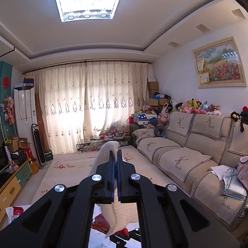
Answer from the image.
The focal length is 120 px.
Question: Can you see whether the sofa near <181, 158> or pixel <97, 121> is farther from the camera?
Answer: pixel <97, 121>

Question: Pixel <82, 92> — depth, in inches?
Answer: 104.2 in

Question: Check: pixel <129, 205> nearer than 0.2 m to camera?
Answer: no

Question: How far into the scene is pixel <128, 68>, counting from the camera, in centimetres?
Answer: 284.9 cm

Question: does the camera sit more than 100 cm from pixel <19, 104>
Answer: yes

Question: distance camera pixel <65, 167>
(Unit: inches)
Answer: 69.3 in

